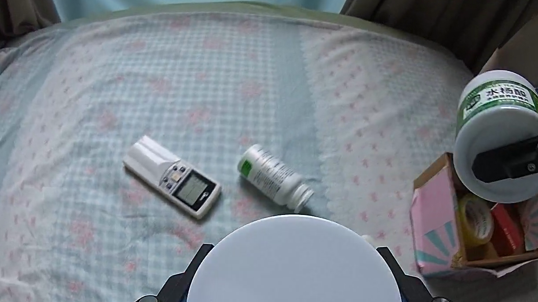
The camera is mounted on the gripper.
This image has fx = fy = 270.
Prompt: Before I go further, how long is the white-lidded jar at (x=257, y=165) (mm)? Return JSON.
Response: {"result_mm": 105}

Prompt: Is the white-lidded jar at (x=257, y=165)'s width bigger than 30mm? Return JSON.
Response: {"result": true}

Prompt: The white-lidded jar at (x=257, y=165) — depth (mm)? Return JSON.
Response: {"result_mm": 356}

